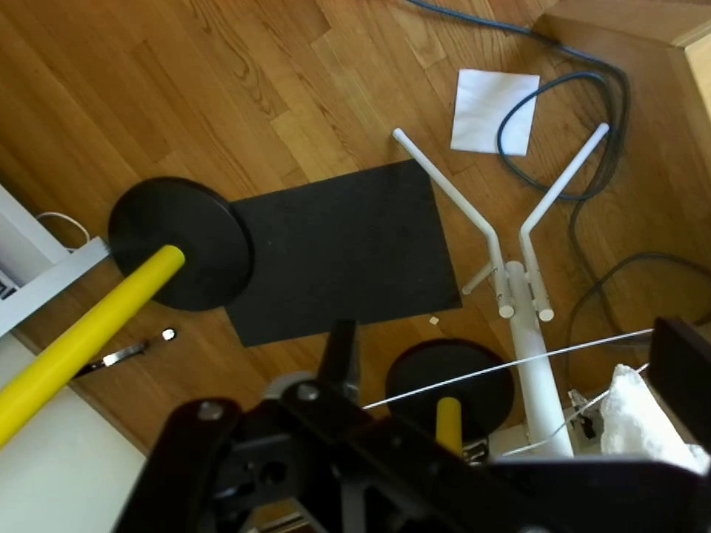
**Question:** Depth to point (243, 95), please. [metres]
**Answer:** 1.23

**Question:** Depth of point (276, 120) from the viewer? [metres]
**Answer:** 1.24

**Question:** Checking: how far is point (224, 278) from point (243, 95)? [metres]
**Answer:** 0.48

